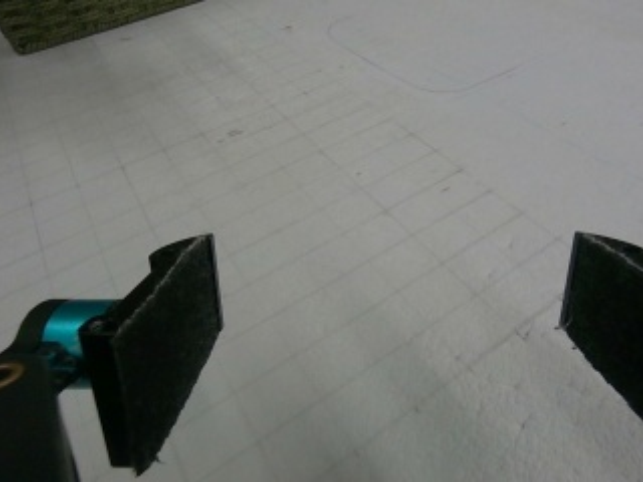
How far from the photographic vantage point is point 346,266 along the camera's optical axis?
0.608ft

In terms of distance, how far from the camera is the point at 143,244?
0.681ft

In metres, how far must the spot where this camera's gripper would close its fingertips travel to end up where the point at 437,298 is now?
0.067

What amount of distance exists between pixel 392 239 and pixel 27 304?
0.159 meters

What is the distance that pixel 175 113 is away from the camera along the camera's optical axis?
0.283m

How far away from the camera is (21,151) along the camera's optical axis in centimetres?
27.2

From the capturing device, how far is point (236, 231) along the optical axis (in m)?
0.206

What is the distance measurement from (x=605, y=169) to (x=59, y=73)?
0.375 meters

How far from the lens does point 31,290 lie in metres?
0.197

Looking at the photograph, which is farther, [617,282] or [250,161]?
[250,161]

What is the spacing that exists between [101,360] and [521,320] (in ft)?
0.464

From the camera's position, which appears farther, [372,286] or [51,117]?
[51,117]

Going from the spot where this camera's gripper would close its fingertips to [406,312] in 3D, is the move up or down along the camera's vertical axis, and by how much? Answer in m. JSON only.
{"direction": "down", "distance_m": 0.021}

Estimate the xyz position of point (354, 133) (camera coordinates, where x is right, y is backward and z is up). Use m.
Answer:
(0.019, -0.247, 0.061)

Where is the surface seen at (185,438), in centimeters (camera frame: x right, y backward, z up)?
(-4.4, -14.5, -6.5)

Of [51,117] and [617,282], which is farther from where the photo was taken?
[51,117]

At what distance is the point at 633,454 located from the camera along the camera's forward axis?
0.125m

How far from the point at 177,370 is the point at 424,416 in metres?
0.088

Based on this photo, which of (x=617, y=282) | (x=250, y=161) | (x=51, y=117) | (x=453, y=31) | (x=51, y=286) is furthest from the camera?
(x=453, y=31)

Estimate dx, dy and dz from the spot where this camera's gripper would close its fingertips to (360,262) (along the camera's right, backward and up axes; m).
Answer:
(0.002, -0.074, -0.003)

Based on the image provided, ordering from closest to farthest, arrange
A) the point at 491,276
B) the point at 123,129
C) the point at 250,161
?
1. the point at 491,276
2. the point at 250,161
3. the point at 123,129

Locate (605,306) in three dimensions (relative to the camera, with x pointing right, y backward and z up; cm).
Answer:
(4.7, -6.9, -1.1)

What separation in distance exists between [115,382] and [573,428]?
0.132 metres

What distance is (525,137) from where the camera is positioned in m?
0.229

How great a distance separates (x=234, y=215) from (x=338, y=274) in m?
0.064

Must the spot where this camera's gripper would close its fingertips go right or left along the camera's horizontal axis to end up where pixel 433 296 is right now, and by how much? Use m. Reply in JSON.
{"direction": "right", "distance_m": 0.029}

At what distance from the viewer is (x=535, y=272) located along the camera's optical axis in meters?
0.172
